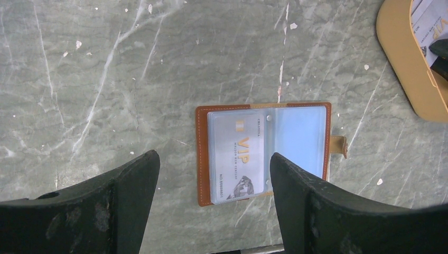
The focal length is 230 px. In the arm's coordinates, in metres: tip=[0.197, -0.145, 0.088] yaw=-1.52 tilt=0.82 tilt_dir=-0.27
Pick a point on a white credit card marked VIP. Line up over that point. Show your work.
White credit card marked VIP: at (238, 129)
Going straight down, the gripper lands at: (190, 135)
Offset right in the image ≈ 0.045 m
Offset up in the image ≈ 0.006 m
Image right, in the arm's axes = (cos(yaw), sin(yaw)) = (cos(-1.52), sin(-1.52)) = (0.051, -0.999)
Image up, in the arm's axes = (-sin(yaw), cos(yaw)) = (0.999, 0.051)
Move = offset right * image right + offset up * image up = 0.045 * (0.051, -0.999) + 0.006 * (0.999, 0.051) = (0.008, -0.045) m
Goal = tip + move = (0.197, -0.145) + (0.008, -0.045) = (0.205, -0.190) m
Distance to move = sqrt(0.008^2 + (-0.045)^2) = 0.046 m
Already lined up (within 0.02 m)? 0.046 >= 0.02, so no
